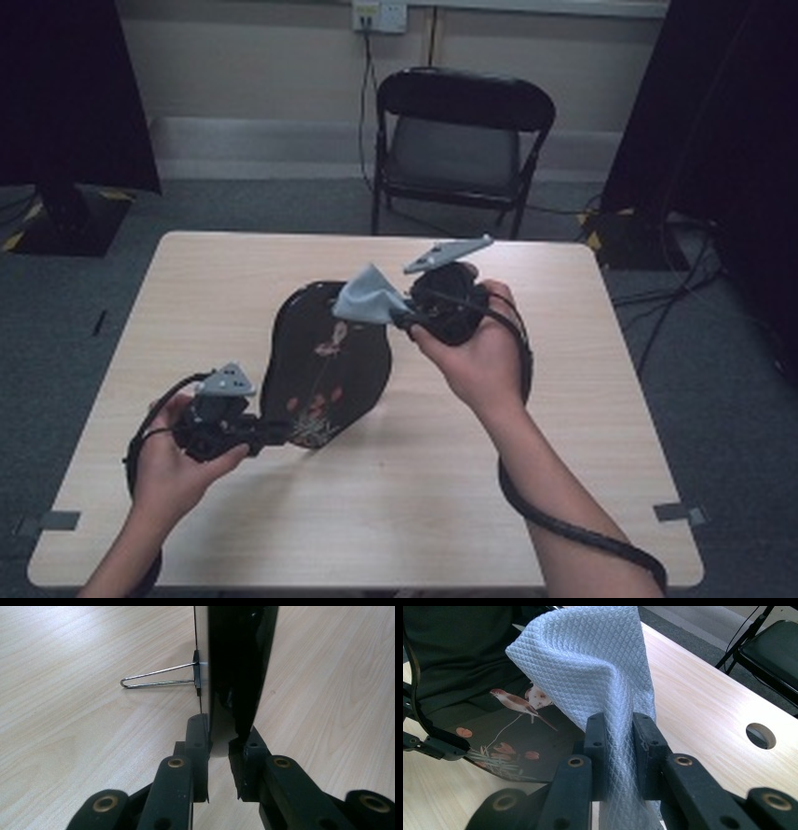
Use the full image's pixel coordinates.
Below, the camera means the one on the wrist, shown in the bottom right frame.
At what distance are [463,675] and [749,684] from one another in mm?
1496

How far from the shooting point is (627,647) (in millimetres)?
108

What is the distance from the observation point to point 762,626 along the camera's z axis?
99.5 cm

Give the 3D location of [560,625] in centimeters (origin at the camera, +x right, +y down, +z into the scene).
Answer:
(-1.9, -4.5, 9.8)

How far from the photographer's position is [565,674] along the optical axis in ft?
0.35

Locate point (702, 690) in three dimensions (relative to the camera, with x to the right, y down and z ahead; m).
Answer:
(0.197, -0.053, 0.390)

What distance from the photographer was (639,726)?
0.09m

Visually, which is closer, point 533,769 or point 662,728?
point 533,769

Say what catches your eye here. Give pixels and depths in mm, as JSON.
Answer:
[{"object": "cloth", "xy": [589, 666], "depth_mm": 101}]

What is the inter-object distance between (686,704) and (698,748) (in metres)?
0.09

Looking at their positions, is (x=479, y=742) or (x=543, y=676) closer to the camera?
(x=543, y=676)

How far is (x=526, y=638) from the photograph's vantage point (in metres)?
0.10

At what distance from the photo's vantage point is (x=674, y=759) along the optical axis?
7.0 cm

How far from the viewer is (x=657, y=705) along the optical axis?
36.5 cm

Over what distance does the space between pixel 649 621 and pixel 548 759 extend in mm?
1595

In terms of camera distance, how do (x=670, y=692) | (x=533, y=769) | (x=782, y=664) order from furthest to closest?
(x=782, y=664), (x=670, y=692), (x=533, y=769)

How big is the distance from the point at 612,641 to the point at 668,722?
27.1 cm

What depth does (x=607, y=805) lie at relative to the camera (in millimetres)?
83
